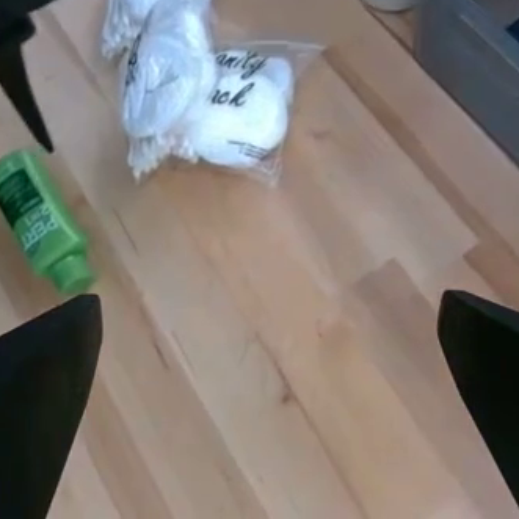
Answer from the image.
The green bottle at (14, 179) - right of the hand or not?
Answer: No.
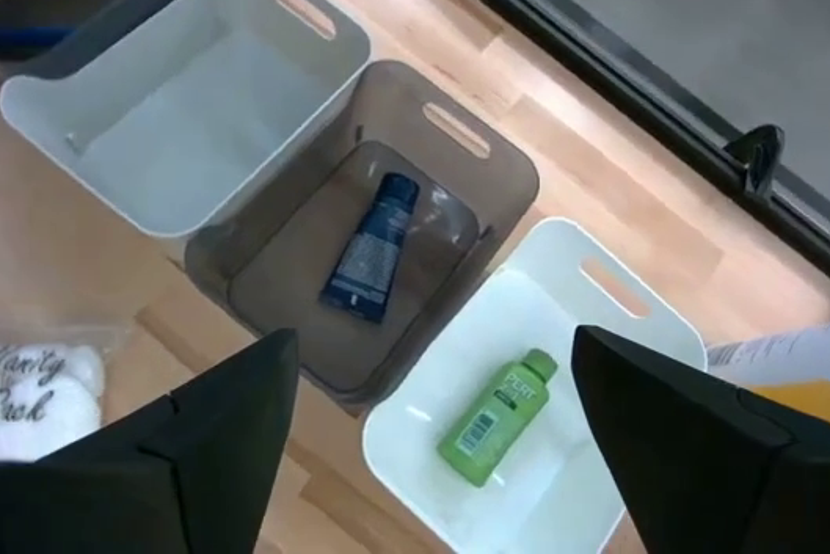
The white tray at (546, 507) - right of the hand or not?
Answer: Yes.
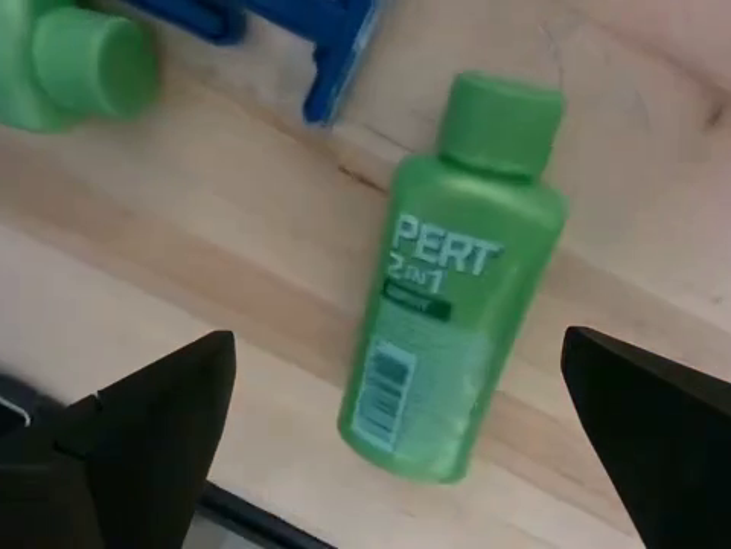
The green Pert bottle at (475, 221) - right of the hand or not?
Answer: Yes.
